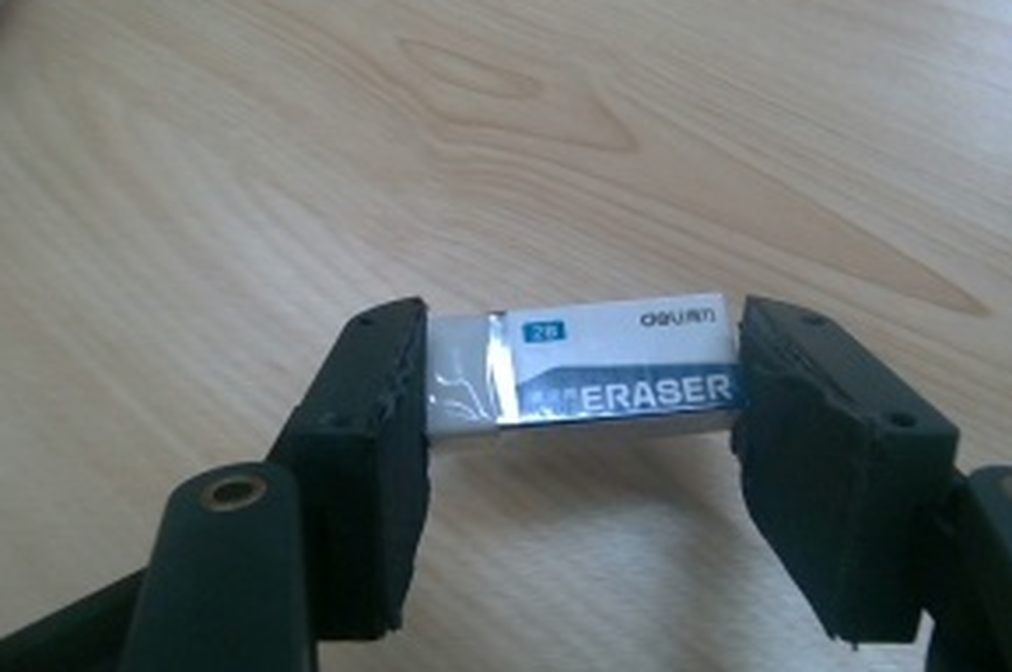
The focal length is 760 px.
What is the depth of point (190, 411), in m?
0.135
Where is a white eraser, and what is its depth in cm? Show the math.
Pixel: (628, 358)
Edges: (576, 307), (585, 423)
Size in the image = sqrt((585 - 576)**2 + (423 - 307)**2) = 116 px
True size ~ 1.4 cm
Depth = focal length * true size / size in the image = 760 * 1.4 / 116 = 9.2 cm
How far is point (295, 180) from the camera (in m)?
0.158
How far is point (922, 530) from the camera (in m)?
0.071
